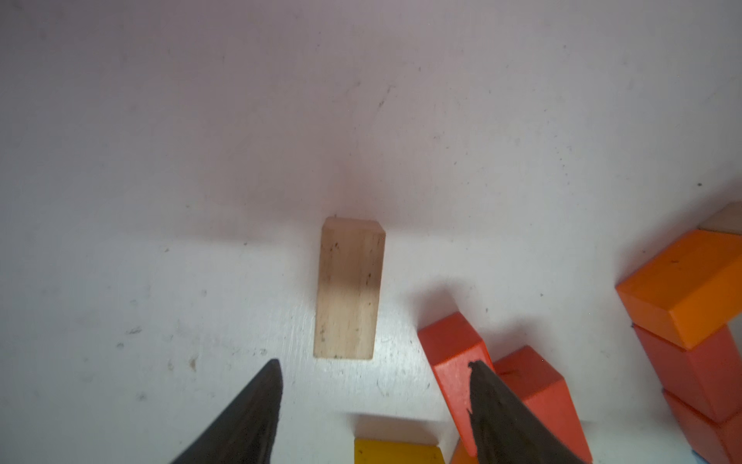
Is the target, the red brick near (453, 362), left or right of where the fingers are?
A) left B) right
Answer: B
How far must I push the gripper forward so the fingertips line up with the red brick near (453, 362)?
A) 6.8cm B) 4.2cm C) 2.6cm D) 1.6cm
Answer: C
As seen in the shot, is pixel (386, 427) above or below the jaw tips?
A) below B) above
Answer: A
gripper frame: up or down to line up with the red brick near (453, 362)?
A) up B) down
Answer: B
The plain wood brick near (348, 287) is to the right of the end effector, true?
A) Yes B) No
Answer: B
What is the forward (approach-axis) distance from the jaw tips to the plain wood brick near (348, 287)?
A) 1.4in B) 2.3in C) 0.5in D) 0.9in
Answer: A
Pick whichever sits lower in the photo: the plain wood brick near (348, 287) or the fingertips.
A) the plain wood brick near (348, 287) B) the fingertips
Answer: B
